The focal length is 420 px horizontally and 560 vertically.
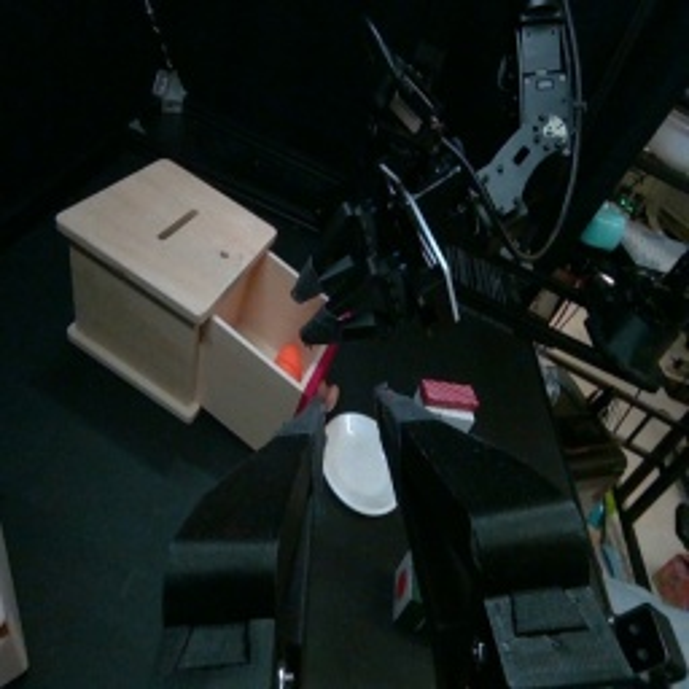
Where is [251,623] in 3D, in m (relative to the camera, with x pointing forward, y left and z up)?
(0.070, 0.016, -0.034)

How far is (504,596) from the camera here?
0.072 metres

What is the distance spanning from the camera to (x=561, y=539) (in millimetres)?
73

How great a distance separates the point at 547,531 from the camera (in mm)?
74

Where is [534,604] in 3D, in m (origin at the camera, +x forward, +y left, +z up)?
(0.072, -0.032, -0.033)

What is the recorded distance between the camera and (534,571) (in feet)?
0.238

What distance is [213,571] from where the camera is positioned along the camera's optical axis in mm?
70

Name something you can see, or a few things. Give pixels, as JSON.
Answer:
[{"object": "white dish", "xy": [359, 464]}]

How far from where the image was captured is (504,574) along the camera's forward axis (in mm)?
72

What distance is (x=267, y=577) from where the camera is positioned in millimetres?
70

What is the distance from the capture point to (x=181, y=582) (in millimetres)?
69
